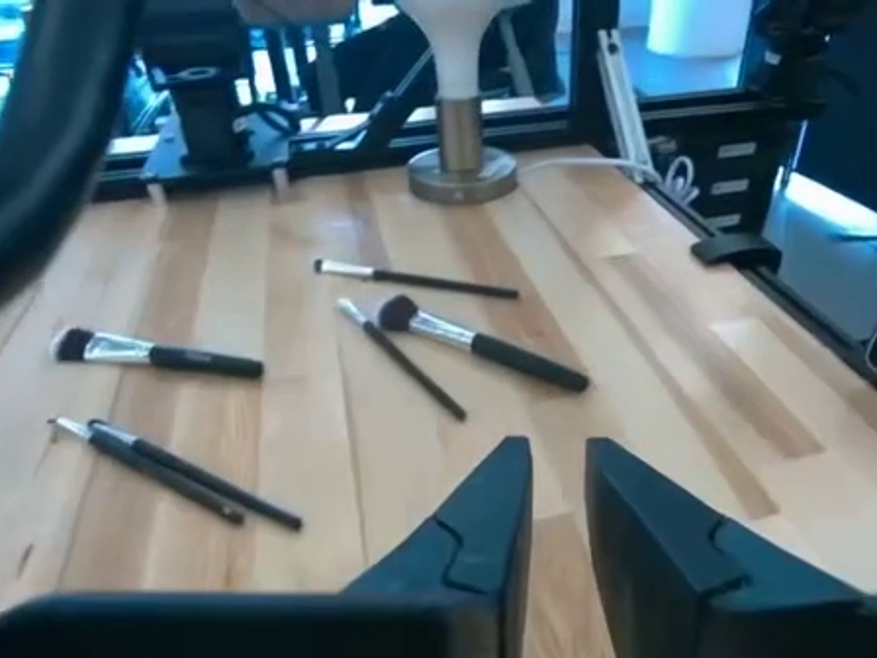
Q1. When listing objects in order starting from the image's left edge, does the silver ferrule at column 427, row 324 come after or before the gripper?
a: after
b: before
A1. b

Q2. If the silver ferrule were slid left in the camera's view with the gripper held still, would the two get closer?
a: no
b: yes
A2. a

